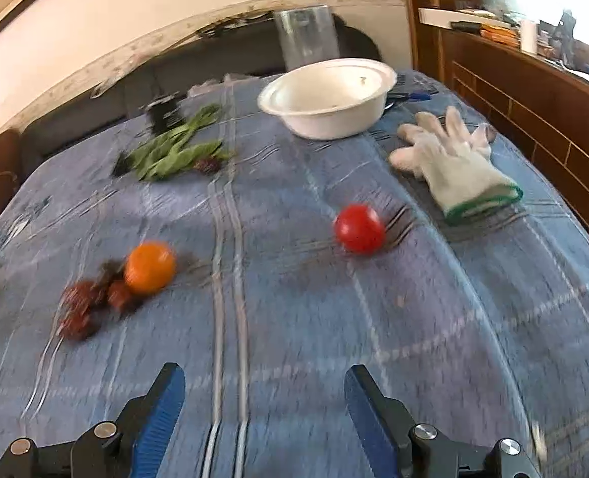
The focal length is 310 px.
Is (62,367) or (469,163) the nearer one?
(62,367)

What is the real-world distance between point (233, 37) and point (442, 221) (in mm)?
1246

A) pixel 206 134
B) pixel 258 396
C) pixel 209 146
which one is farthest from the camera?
pixel 206 134

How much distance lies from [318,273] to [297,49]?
354 mm

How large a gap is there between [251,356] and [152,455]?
0.297 ft

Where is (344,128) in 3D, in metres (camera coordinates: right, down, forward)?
(0.050, -0.109, 0.292)

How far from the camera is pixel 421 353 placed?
0.135m

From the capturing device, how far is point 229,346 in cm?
15.9

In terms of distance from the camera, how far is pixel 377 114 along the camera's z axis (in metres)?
0.291

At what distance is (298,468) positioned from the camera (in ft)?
0.344

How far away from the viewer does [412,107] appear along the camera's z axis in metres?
0.351

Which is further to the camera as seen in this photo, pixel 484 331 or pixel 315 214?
pixel 315 214

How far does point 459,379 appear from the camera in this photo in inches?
4.57

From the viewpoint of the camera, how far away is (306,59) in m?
0.391

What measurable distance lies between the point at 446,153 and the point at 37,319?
0.378 metres

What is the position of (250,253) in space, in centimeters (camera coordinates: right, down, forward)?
(-3.0, 0.9, 20.9)

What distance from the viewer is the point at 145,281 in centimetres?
18.7

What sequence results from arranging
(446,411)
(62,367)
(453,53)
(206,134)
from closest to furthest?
1. (446,411)
2. (62,367)
3. (206,134)
4. (453,53)

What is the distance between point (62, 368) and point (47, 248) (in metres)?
0.186

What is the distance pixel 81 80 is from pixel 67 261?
1.578 meters

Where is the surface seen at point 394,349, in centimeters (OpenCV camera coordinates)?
(5.1, 5.3, 14.1)

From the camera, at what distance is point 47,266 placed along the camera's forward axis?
0.250 meters

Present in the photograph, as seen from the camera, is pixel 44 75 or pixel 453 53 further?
pixel 44 75
